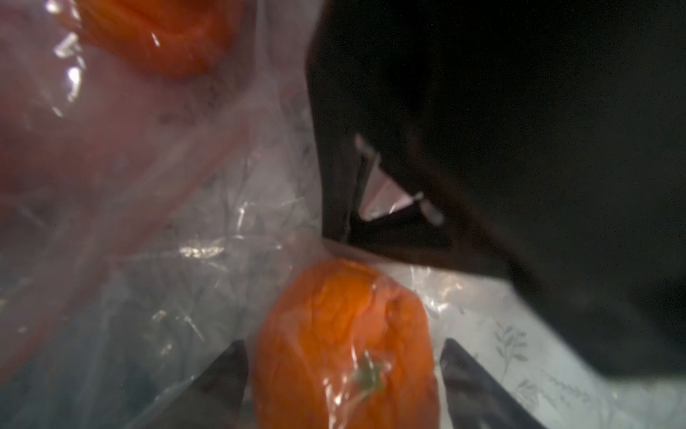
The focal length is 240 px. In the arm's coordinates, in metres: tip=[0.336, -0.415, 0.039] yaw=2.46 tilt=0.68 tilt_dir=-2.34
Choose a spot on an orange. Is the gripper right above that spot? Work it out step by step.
Orange: pixel (344, 334)
Spot straight below the gripper: (343, 350)
Offset right in the picture ≈ -0.002 m
Offset up in the picture ≈ 0.010 m
Picture right, in the arm's axes = (cos(yaw), sin(yaw)) = (cos(2.46), sin(2.46)) = (-0.777, 0.630)
Picture up, in the arm's axes = (-sin(yaw), cos(yaw)) = (-0.630, -0.777)
Move = offset right · picture right + offset up · picture up = -0.002 · (-0.777, 0.630) + 0.010 · (-0.630, -0.777) = (-0.005, -0.009) m
New position = tip + move = (0.336, -0.415) + (-0.005, -0.009) = (0.331, -0.424) m
Distance to move = √((-0.005)² + (-0.009)²) = 0.010 m
Lined up (within 0.02 m)? 0.010 < 0.02, so yes
